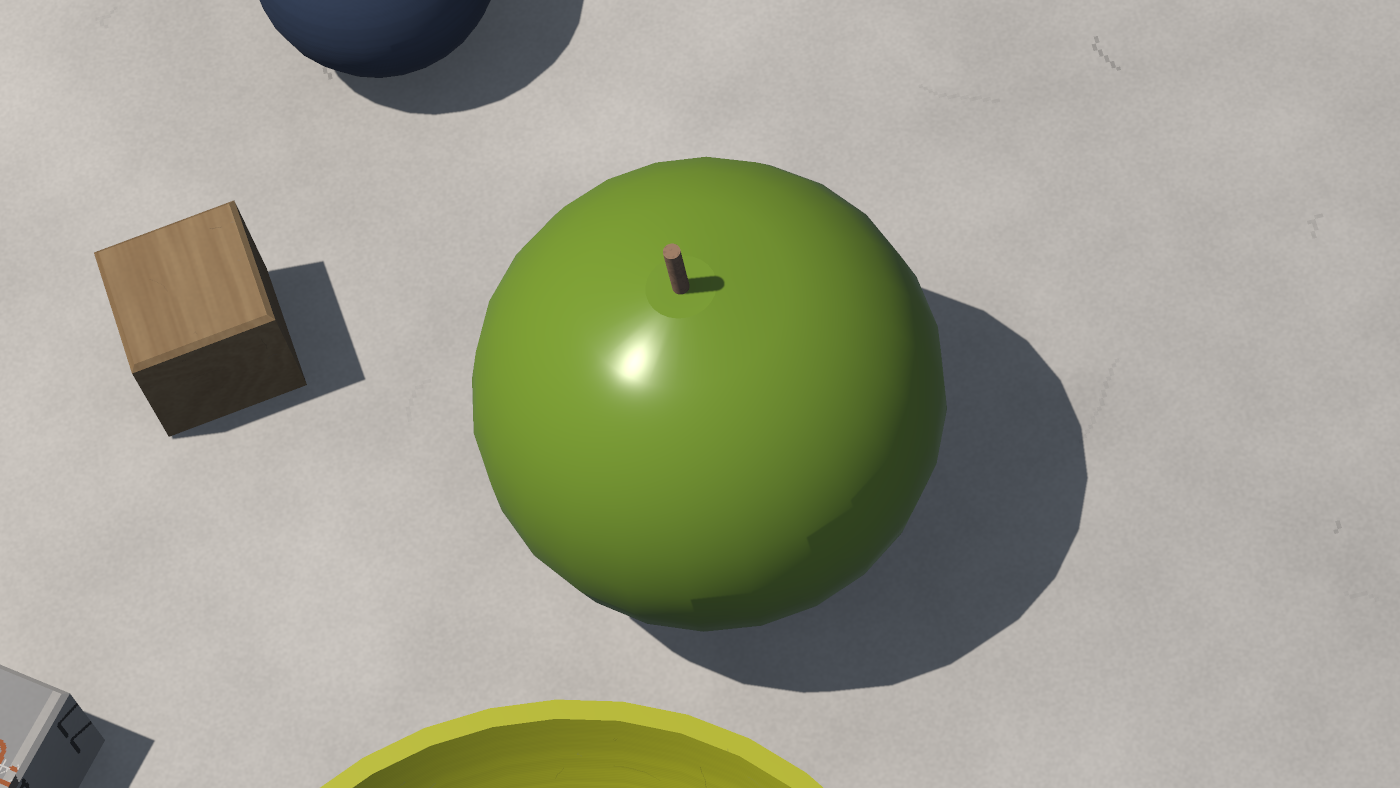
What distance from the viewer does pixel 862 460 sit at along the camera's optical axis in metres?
0.484

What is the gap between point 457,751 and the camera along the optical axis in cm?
48.9

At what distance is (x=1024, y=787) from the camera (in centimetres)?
50.9

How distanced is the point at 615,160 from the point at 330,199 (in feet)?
0.161

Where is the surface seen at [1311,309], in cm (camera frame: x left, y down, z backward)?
(-9.8, -1.4, -54.1)

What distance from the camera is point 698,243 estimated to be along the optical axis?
1.589 feet

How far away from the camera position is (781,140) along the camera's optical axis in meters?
0.568

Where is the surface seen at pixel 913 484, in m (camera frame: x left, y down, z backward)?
(-0.031, 0.013, -0.496)

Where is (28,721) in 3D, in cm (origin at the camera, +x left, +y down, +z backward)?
(10.2, 5.0, -51.2)

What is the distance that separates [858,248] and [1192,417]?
0.074m

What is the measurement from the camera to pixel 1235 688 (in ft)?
1.682

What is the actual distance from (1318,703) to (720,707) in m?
0.091

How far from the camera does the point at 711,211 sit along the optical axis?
48.8cm

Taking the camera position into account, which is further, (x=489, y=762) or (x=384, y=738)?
(x=384, y=738)

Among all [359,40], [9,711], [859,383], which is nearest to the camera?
[859,383]

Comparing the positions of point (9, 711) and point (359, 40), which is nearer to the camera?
point (9, 711)

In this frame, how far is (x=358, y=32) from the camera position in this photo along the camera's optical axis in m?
0.556

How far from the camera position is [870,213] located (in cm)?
55.9

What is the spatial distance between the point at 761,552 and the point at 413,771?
60 mm

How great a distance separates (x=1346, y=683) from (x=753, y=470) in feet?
0.334

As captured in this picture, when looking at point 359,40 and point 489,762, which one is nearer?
point 489,762

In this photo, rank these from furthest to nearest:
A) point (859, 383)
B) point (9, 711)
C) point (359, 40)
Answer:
point (359, 40) > point (9, 711) > point (859, 383)

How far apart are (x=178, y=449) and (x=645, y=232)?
4.25 inches
